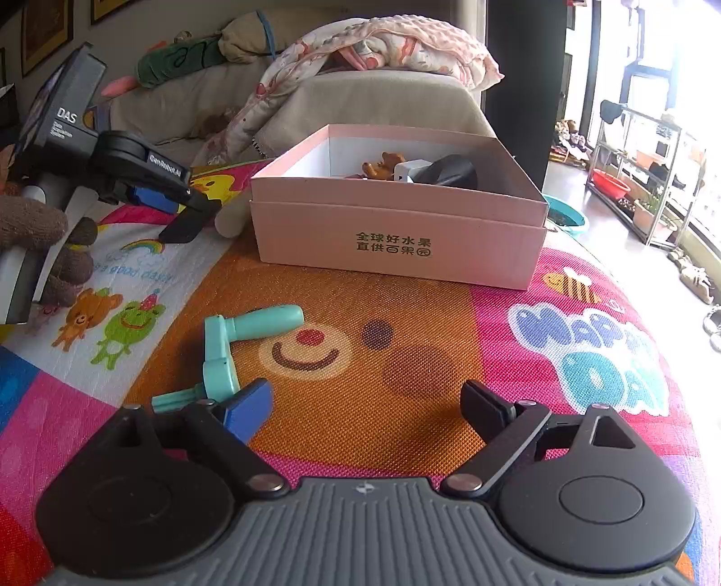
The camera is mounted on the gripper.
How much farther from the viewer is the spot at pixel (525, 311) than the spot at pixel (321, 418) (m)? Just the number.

0.056

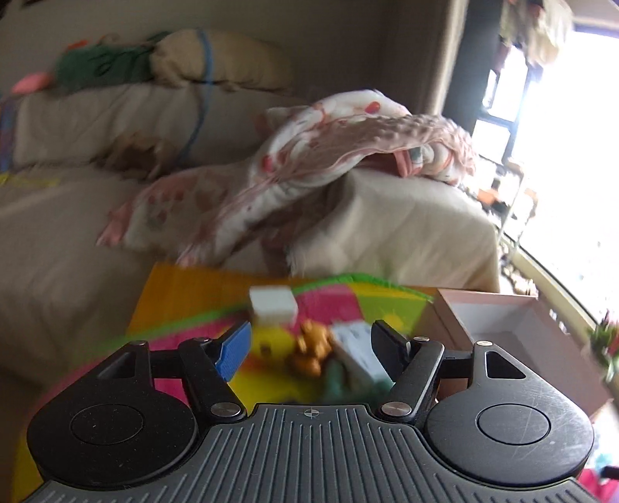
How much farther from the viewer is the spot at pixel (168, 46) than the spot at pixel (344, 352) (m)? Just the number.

0.376

